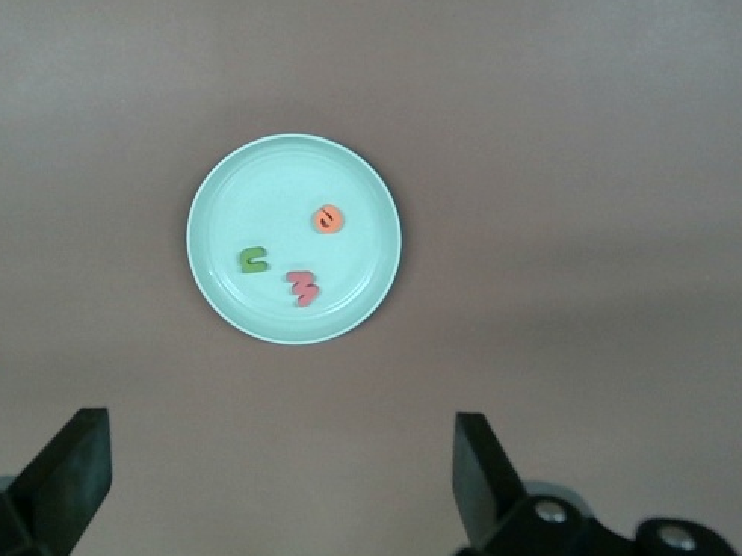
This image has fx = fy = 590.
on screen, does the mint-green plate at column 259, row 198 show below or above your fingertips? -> above
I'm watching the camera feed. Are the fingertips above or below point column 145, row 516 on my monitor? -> above
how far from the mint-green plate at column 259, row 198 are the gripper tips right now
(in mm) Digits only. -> 404
